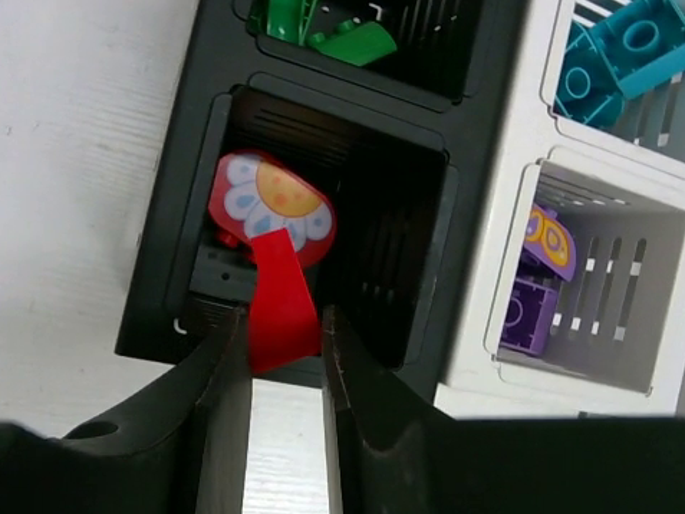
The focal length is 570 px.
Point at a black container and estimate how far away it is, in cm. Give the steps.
Location: (394, 137)
Edges: (178, 93), (490, 159)
Span in pixels = √((490 − 178)² + (159 − 93)²) = 319 px
Actual span ≈ 10.7 cm
Depth = focal length × actual span ÷ span in pixels = 570 × 10.7 ÷ 319 = 19.1 cm
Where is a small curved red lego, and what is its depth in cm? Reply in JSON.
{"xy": [259, 197], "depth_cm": 24.8}
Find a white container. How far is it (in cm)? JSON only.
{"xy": [632, 190], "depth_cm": 21.5}
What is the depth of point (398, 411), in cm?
8.0
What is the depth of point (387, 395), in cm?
8.6
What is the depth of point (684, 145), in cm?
23.1
